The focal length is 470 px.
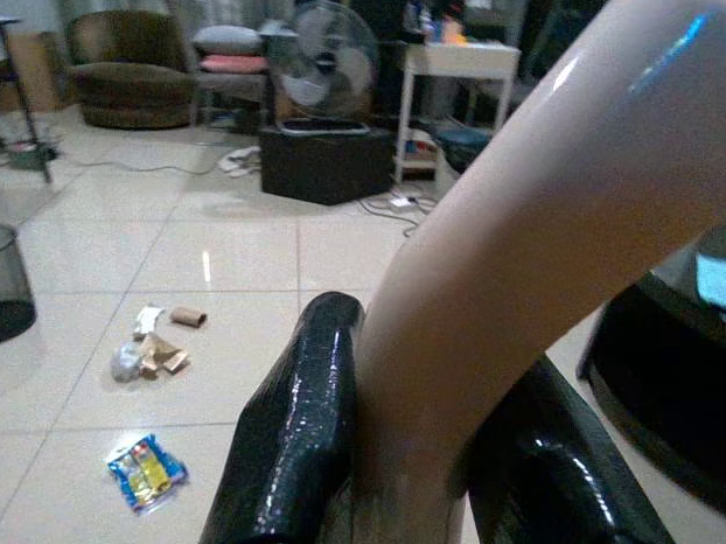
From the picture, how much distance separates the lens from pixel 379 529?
0.076 meters

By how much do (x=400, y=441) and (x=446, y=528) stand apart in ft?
0.073

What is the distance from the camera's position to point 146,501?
2.805ft

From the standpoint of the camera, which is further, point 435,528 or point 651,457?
point 651,457

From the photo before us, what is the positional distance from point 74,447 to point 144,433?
12.8 cm

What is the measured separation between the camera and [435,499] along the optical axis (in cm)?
7.3

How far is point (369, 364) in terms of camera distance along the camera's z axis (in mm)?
68

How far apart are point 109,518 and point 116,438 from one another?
0.172 m

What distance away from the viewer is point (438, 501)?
0.073m

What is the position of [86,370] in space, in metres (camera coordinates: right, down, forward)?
(-0.650, 0.232, 1.111)

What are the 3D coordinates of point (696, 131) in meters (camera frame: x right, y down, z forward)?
(0.056, -0.024, 0.079)

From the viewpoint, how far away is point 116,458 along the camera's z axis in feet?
3.018

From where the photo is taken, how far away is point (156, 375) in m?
1.104

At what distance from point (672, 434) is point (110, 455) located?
1.129 m

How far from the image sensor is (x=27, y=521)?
2.682ft

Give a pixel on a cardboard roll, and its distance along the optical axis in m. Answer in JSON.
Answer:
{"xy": [185, 316], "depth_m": 1.269}

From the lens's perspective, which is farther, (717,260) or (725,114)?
(717,260)

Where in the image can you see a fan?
[327,64]

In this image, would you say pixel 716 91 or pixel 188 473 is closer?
pixel 716 91
